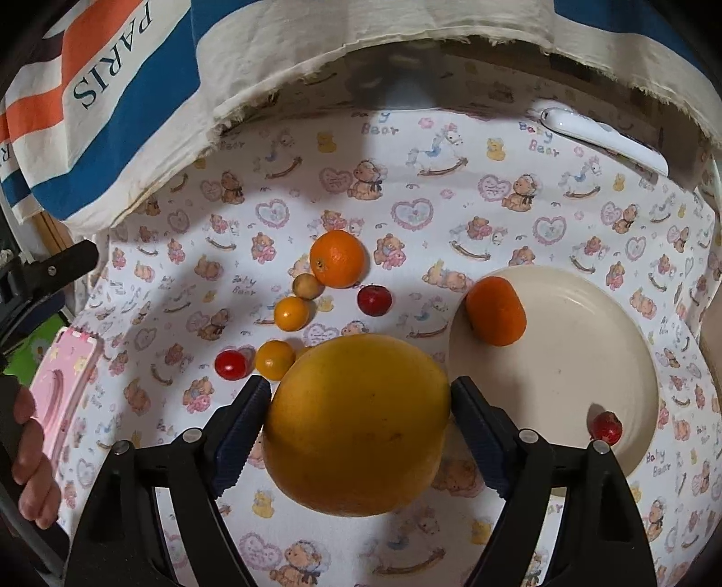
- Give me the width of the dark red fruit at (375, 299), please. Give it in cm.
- Approximately 2.8 centimeters
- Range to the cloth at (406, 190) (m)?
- Approximately 0.213 meters
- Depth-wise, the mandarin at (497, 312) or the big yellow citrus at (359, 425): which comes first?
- The big yellow citrus
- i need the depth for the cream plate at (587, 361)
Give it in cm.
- Approximately 16.5 centimeters
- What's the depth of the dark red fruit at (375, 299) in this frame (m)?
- Approximately 0.215 meters
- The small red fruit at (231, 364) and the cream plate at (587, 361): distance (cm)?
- Approximately 28.0 centimeters
